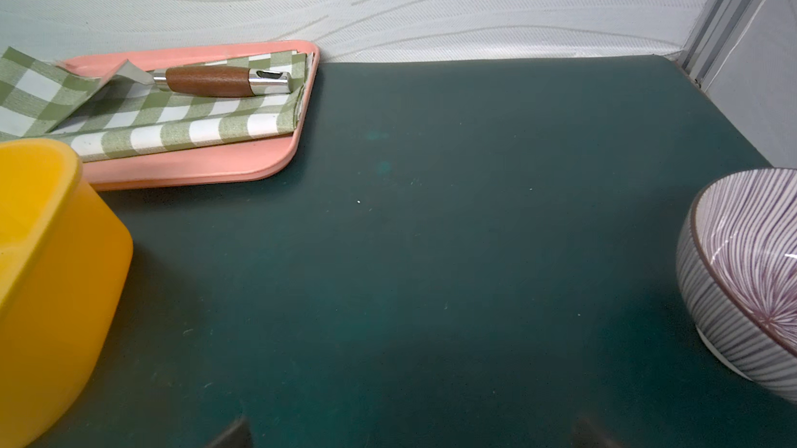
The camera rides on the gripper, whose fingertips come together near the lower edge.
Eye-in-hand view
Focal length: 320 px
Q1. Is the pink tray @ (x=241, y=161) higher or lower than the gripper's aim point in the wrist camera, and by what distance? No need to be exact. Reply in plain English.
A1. In the gripper's frame, the pink tray sits relative to its pointing line, up or down, at 3 cm up.

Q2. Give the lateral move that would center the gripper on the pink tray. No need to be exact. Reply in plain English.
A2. With respect to the gripper tips, the lateral displacement of the pink tray is 14 cm left.

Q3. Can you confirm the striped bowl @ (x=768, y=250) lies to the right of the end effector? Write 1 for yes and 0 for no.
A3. 1

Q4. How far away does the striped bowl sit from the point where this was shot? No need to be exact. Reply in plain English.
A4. Measured from the camera, the striped bowl is 18 cm away.

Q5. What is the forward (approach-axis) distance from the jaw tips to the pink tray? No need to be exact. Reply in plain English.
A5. Projected onto the approach axis, the distance from the fingertips to the pink tray comes to 21 cm.

